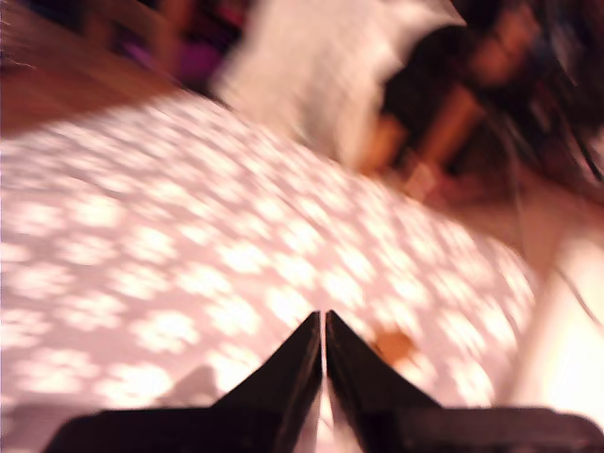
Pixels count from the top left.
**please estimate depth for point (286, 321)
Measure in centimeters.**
28.7 cm

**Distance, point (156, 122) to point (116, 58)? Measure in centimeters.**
20.8 cm

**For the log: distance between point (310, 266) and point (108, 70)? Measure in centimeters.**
43.1 cm

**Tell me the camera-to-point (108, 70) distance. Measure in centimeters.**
57.1 cm

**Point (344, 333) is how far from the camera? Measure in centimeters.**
11.1 cm

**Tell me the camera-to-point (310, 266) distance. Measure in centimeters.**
33.5 cm

